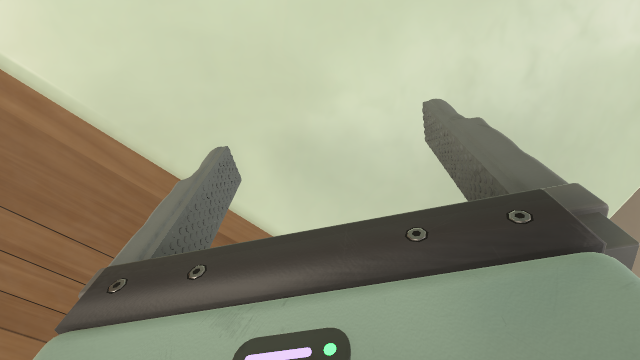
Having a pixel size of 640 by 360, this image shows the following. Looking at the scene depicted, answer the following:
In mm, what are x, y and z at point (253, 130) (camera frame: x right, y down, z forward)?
(-51, -38, 244)

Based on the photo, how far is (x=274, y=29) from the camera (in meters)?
0.23

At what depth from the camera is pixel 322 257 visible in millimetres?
69

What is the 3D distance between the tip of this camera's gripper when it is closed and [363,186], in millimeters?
112

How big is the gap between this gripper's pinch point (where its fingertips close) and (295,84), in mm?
79

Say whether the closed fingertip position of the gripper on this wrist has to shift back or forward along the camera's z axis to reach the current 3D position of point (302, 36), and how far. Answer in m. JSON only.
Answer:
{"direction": "forward", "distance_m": 0.047}

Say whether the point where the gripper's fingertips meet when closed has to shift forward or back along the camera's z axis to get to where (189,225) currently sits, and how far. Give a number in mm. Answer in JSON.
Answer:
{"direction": "back", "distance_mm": 54}

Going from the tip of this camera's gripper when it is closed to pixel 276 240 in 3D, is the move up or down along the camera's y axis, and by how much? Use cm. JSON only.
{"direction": "down", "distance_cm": 3.6}

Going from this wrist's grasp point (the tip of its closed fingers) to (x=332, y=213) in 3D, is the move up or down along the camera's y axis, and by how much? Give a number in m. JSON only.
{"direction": "down", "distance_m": 0.051}

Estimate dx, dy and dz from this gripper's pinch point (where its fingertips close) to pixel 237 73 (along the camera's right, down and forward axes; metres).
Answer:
(-0.062, -0.055, 0.044)

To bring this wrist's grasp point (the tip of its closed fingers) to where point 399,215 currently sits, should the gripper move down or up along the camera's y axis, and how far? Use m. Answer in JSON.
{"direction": "down", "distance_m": 0.029}

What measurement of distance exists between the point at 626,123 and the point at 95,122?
50.6 cm

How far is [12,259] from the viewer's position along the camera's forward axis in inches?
35.40

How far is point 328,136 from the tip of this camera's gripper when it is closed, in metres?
0.08

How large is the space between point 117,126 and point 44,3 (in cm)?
7.7

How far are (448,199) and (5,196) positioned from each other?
109.1 cm

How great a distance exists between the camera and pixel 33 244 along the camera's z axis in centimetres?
90.1

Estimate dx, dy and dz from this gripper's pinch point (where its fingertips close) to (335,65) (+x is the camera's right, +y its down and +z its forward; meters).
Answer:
(0.008, -0.067, 0.060)

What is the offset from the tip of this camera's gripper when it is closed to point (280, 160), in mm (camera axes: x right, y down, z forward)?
(-35, 5, 74)

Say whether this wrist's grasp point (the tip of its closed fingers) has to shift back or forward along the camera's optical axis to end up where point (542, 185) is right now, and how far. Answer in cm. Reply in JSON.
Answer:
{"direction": "back", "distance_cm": 9.7}
